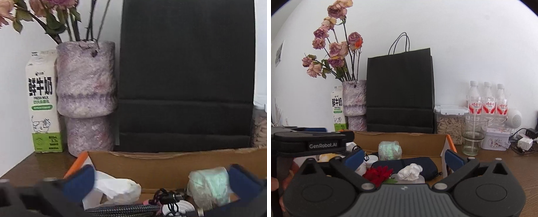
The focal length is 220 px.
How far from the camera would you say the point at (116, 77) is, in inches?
18.2
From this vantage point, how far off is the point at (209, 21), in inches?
14.2
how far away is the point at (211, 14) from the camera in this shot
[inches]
14.1
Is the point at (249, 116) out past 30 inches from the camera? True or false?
false
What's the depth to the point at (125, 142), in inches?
16.8
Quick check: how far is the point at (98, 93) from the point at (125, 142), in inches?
4.2
